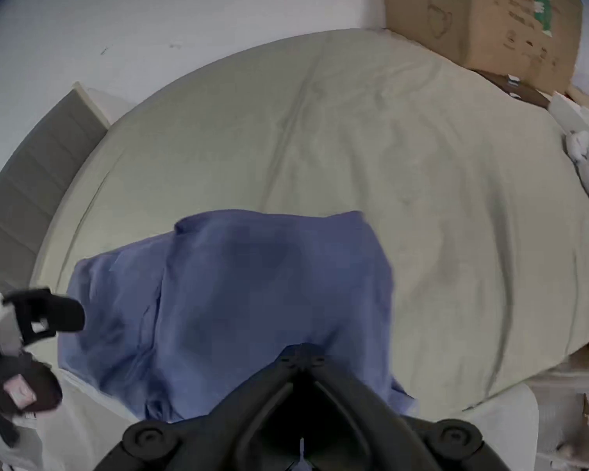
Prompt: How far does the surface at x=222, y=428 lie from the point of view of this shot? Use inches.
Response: It's about 1.7 inches away.

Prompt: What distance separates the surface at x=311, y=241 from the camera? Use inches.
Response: The depth is 7.4 inches.

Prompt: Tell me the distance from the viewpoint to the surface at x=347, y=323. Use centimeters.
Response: 15.0 centimeters.

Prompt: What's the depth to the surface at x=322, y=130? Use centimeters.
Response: The depth is 25.6 centimeters.

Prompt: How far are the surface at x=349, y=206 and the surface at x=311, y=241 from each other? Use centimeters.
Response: ~4.7 centimeters

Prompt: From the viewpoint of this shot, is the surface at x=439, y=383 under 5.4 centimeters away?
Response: No

